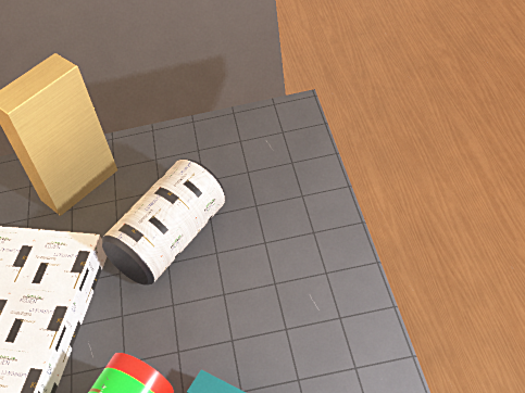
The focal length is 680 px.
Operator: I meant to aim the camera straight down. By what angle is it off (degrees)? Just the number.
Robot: 41
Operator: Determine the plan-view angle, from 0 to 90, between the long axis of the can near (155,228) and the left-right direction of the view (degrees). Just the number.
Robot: 55
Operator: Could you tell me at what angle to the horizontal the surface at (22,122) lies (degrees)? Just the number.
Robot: 90
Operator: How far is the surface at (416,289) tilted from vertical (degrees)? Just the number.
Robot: 90
